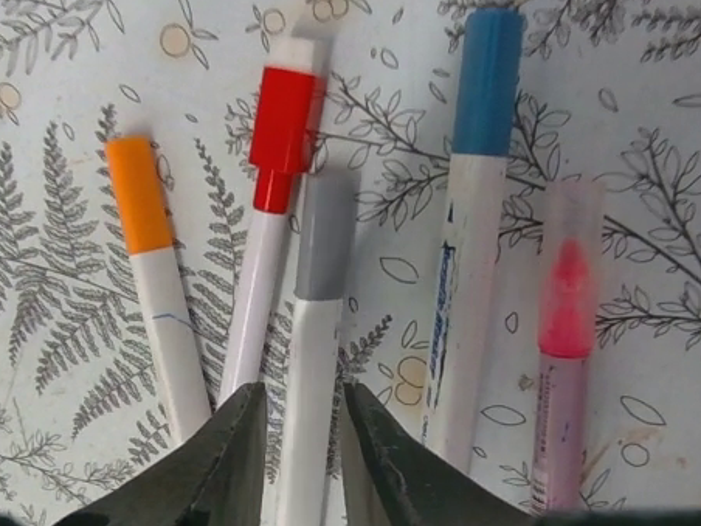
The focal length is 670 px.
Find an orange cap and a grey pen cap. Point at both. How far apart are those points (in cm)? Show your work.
Orange cap: pixel (137, 185), depth ≈ 17.8 cm
Grey pen cap: pixel (329, 190), depth ≈ 16.6 cm
Offset in the image plane ≈ 5.1 cm
Depth offset = 17.8 - 16.6 = 1.2 cm
Straight-line distance = √(offset in the image plane² + depth offset²) = √(5.1² + 1.2²) = 5.2 cm
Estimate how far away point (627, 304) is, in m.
0.155
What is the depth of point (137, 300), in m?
0.195
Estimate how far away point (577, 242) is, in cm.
15.2
